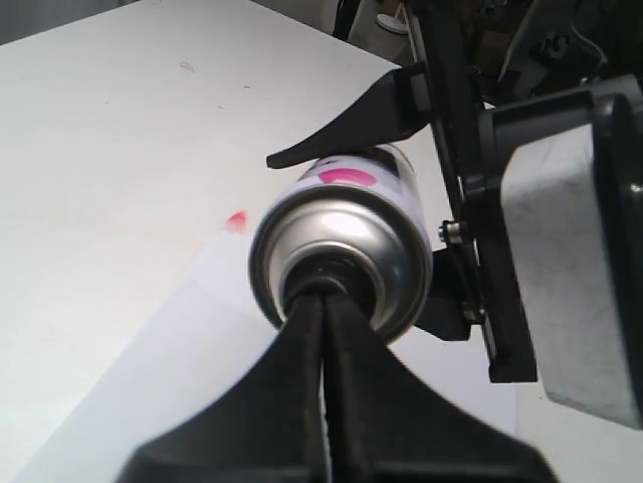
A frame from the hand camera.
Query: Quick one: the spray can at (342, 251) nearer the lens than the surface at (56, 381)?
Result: Yes.
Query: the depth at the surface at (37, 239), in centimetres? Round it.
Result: Around 32 cm.
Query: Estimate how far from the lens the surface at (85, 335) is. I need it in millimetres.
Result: Around 280 mm.
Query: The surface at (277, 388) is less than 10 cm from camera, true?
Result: Yes.
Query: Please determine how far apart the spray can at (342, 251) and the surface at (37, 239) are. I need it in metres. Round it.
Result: Around 0.26 m.
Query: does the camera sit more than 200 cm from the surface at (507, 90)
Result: Yes.
